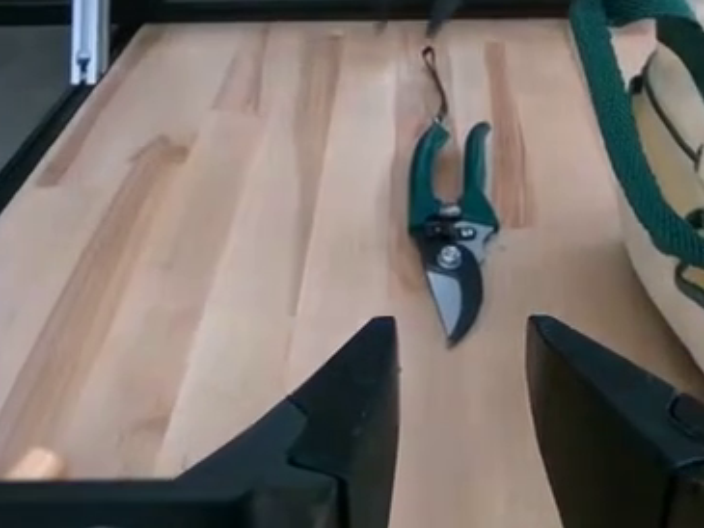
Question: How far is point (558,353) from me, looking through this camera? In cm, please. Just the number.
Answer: 8.6

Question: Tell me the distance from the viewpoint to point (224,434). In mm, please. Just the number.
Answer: 274

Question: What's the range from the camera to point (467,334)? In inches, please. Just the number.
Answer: 11.8

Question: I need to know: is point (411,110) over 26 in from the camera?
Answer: nope

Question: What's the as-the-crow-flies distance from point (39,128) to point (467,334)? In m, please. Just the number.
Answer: 0.341

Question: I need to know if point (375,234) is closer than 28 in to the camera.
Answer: yep

